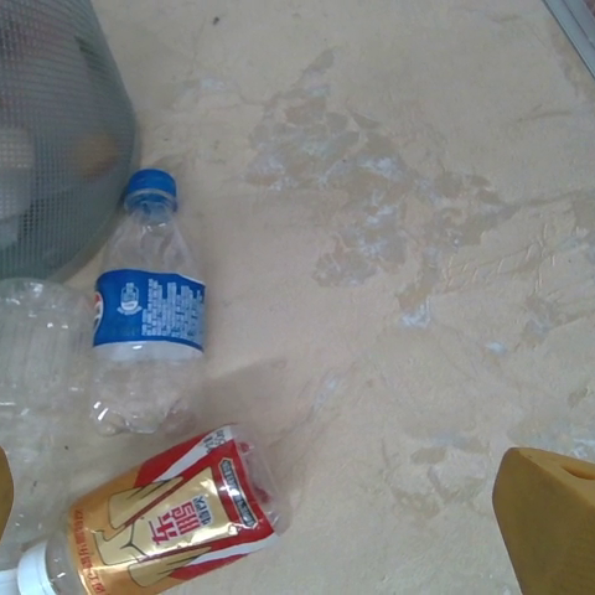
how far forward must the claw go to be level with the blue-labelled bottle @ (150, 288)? I'd say 16.9 centimeters.
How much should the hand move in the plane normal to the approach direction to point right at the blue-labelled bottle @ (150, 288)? Go 5.6 centimeters to the left and 4.4 centimeters down.
